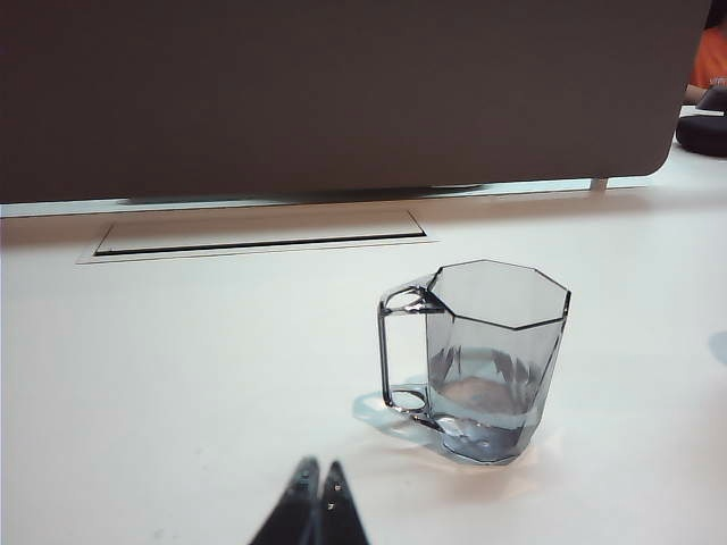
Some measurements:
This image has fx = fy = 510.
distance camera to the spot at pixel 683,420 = 35 centimetres
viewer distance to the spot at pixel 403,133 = 68 centimetres
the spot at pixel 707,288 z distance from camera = 52 centimetres
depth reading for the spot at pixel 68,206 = 70 centimetres
